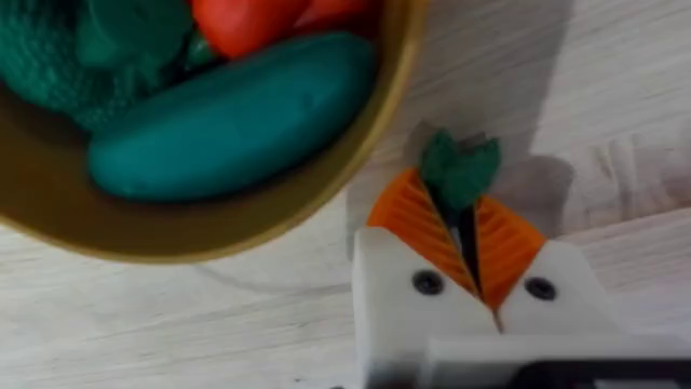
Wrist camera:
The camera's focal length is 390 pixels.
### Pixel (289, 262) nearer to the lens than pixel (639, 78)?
no

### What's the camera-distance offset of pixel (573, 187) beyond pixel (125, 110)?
Looks like 3.2 cm.

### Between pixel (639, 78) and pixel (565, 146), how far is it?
Estimated: 3.9 cm.

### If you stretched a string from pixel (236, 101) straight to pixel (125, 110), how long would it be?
7.3 cm

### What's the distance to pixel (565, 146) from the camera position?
Looks like 18.5 cm.

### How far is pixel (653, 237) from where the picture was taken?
Its depth is about 19.6 cm.

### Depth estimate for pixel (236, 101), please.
Its depth is about 11.4 cm.

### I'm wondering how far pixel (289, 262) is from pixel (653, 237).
My estimate is 18.9 cm.

